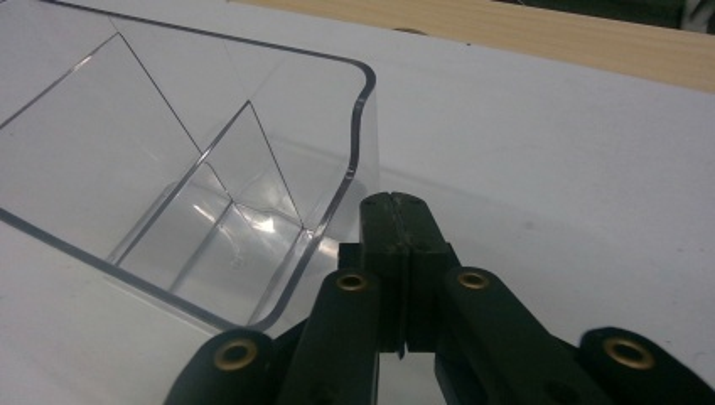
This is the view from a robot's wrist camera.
If you measured from the camera, how much farther would pixel x=230, y=29 be than pixel x=182, y=264?
11.0 cm
Pixel x=339, y=176 to pixel x=446, y=49, how far?
12.4 cm
What is the distance between the camera and pixel x=289, y=199?
18.8 cm
Going by depth from the camera, is pixel x=311, y=129 the nearer one relative to pixel x=658, y=259?
Nope
depth of pixel x=446, y=49
24.5 cm
how far away is pixel x=289, y=199 from pixel x=311, y=129
4.9 cm
how far is pixel x=182, y=264 from pixel x=230, y=29 in real life
19.7 cm
Could you estimate how far pixel x=339, y=176 is from the camera?
19.4 cm
